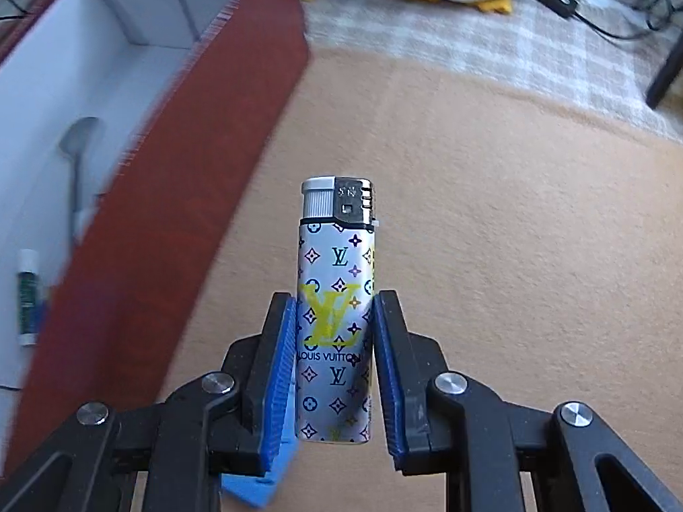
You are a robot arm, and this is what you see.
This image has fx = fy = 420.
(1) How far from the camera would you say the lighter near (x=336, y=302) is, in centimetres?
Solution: About 11.4 centimetres
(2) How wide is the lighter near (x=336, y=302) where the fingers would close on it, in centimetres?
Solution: About 2.1 centimetres
